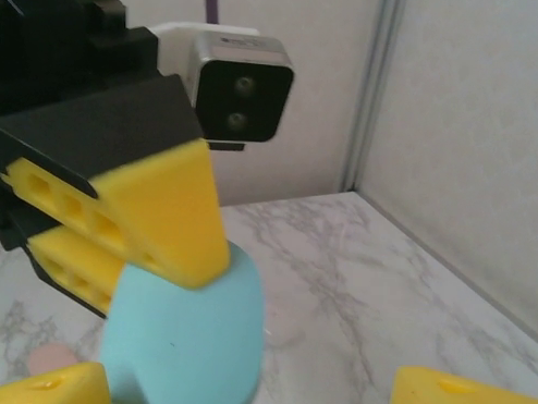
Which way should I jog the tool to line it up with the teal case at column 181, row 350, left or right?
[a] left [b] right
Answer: a
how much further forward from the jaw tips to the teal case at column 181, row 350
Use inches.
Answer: 0.4 inches
